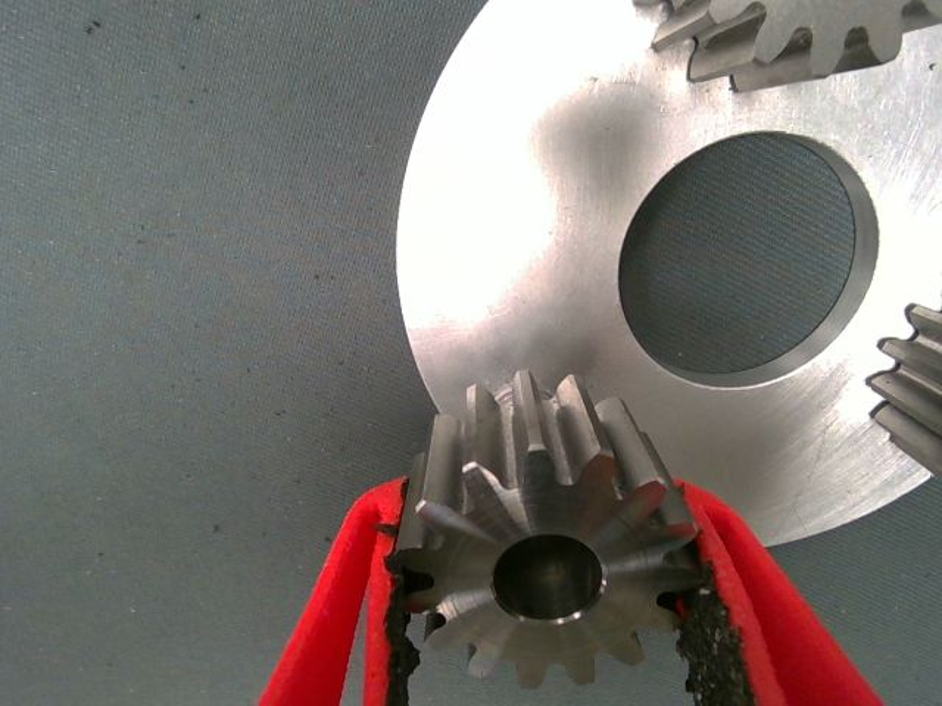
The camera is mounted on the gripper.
Operator: Is the small bright silver straight-toothed gear narrow enough for the fingers, given they open to 22 mm?
Robot: No
Operator: Is the small bright silver straight-toothed gear located up or down from the round silver plate @ x=557, y=118, as seen in the picture?
Robot: Down
